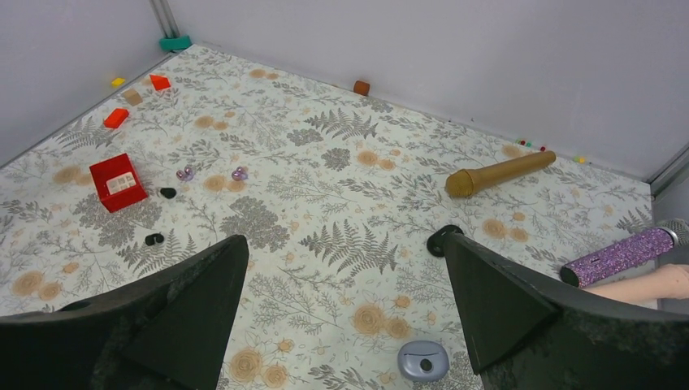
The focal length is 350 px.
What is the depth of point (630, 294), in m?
0.487
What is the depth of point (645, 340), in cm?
4.9
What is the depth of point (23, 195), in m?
0.615
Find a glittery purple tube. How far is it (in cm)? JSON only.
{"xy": [639, 248], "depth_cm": 53.0}
